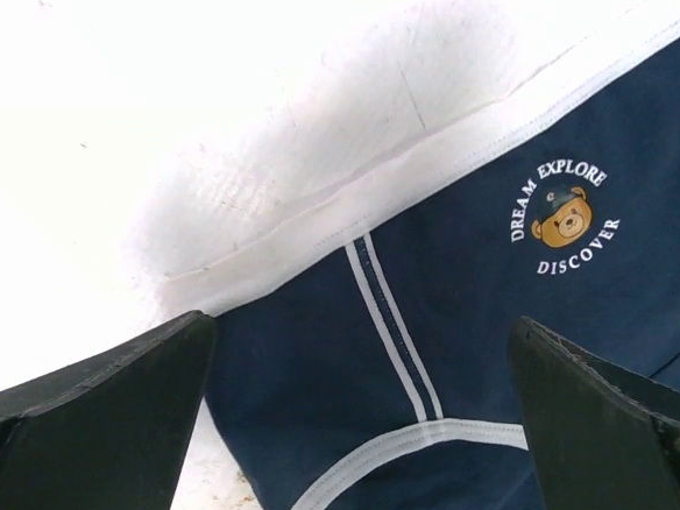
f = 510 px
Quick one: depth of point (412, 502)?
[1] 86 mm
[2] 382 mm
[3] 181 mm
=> [3]
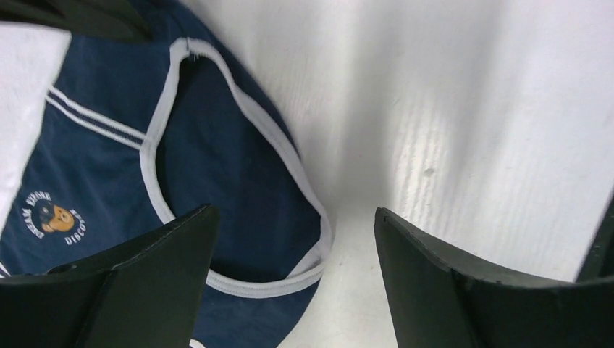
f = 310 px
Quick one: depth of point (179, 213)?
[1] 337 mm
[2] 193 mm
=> [2]
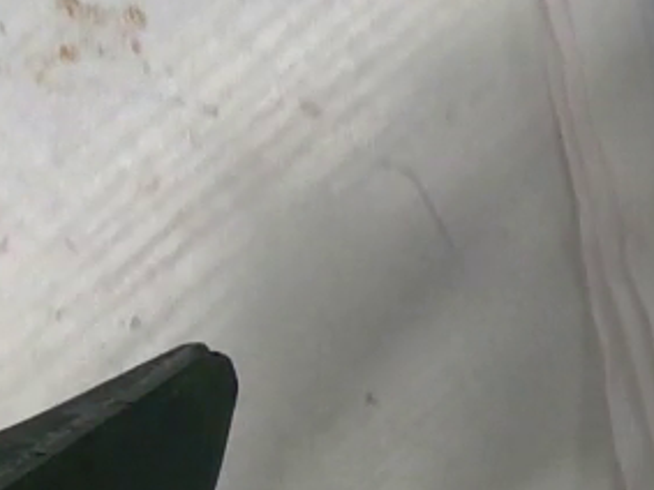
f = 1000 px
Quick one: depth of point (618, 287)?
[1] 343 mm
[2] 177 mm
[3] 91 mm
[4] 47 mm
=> [2]
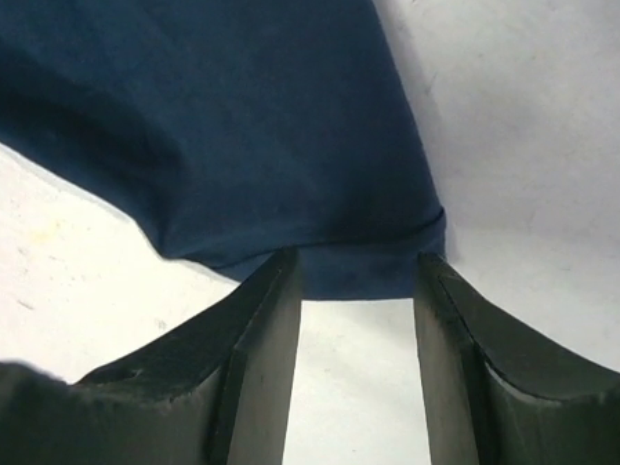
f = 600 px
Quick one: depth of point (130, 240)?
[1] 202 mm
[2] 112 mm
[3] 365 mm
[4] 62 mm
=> [1]
